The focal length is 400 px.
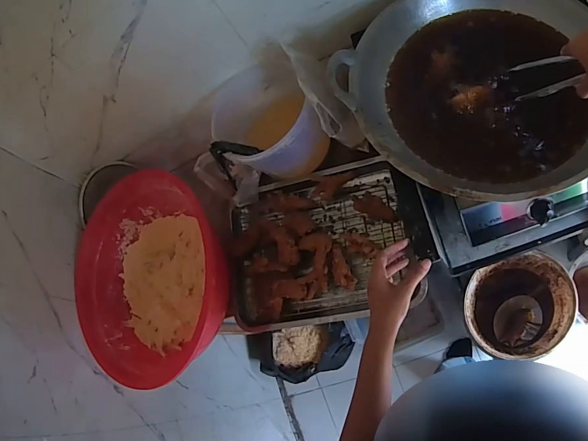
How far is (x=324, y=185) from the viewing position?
79.1cm

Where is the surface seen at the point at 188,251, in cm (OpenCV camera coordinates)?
(-25.5, 7.2, 93.4)

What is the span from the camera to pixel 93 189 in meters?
0.951

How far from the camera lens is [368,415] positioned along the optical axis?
0.435 meters

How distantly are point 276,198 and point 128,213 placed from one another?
39.1 centimetres

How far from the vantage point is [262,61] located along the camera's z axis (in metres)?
0.747

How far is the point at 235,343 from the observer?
1.407 metres

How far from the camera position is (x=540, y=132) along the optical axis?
491mm

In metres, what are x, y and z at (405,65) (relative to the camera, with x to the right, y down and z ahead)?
(0.174, -0.257, 0.613)

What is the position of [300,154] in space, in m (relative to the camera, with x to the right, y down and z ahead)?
(0.010, -0.126, 0.768)

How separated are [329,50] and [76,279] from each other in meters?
0.767

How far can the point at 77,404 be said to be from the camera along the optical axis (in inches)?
28.26

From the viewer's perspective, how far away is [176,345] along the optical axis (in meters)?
0.852

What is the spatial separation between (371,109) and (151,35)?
41.3 cm

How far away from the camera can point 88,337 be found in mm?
808
